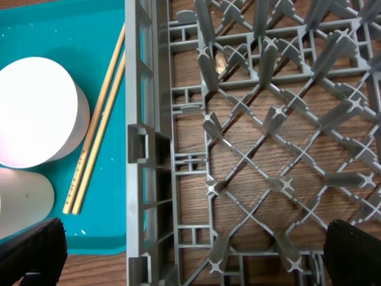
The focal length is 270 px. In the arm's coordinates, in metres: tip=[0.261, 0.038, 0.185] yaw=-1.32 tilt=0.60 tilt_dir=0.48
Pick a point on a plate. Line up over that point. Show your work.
Plate: at (34, 109)
Going straight down, the gripper lands at: (223, 195)
Offset right in the image ≈ -0.216 m
Offset up in the image ≈ 0.093 m
Image right, in the arm's axes = (cos(yaw), sin(yaw)) = (cos(-1.32), sin(-1.32)) = (0.248, -0.969)
Image up, in the arm's axes = (-sin(yaw), cos(yaw)) = (0.969, 0.248)
Move = offset right * image right + offset up * image up = -0.216 * (0.248, -0.969) + 0.093 * (0.969, 0.248) = (0.037, 0.232) m
Goal = tip + move = (0.261, 0.038) + (0.037, 0.232) = (0.298, 0.270) m
Distance to move = sqrt(0.037^2 + 0.232^2) = 0.235 m
Already lined up (within 0.02 m)? 0.235 >= 0.02, so no
